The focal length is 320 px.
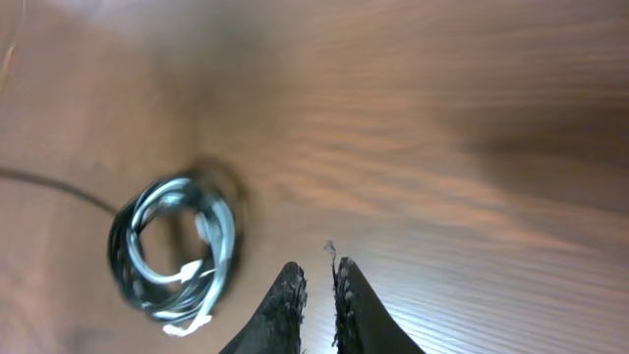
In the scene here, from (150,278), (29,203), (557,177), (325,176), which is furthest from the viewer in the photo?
(29,203)

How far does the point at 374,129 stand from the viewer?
0.770ft

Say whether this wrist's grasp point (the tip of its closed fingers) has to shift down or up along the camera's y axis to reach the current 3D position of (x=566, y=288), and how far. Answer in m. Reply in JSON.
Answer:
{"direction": "down", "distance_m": 0.025}

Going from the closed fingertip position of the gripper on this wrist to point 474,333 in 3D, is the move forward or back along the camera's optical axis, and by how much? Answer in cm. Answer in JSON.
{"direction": "forward", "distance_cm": 8.9}

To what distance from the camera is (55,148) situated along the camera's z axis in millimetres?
496

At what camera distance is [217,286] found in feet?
0.878

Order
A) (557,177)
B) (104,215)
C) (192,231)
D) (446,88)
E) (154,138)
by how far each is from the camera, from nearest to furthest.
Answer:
(557,177) < (446,88) < (192,231) < (154,138) < (104,215)

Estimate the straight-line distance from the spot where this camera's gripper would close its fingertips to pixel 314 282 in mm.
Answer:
151

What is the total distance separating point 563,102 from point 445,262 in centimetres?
11.4

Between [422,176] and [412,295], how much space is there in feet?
0.253

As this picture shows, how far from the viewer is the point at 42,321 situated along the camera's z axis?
431mm

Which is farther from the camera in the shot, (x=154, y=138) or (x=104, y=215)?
(x=104, y=215)

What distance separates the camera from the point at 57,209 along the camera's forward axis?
460 millimetres

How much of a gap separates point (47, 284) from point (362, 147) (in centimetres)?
48.6

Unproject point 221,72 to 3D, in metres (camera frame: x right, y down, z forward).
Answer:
(-0.093, -0.107, 0.329)

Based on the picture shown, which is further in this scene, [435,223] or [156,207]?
[156,207]

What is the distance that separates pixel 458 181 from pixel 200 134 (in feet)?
0.818

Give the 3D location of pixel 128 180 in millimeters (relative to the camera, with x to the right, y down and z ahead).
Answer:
(-221, 6, 382)

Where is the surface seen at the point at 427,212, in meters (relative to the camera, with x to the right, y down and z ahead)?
(0.075, 0.024, 0.207)

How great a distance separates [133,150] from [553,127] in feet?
1.351

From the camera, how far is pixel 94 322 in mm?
370

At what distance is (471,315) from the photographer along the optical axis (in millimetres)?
186

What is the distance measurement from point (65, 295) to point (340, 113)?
1.422 feet

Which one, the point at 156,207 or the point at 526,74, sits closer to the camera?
the point at 526,74

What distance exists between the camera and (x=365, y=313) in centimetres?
6.8

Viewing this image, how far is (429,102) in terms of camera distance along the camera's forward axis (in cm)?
21.8

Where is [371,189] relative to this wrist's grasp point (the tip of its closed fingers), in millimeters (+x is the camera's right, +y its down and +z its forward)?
(43, -25, 134)
